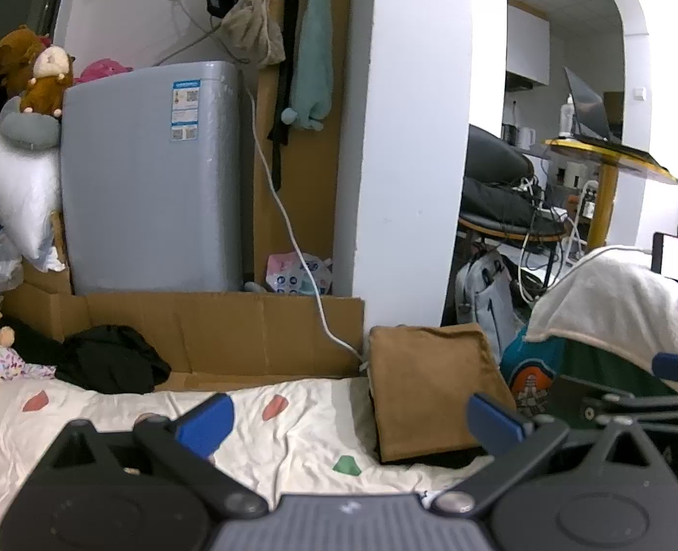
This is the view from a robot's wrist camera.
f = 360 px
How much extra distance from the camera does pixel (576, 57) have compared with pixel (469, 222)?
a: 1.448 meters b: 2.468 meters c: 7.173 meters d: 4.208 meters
a
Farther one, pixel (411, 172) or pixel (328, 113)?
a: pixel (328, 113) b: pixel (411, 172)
a
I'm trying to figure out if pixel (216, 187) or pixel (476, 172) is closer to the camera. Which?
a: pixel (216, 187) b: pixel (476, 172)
a
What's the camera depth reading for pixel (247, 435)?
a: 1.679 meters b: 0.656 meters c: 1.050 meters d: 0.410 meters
b
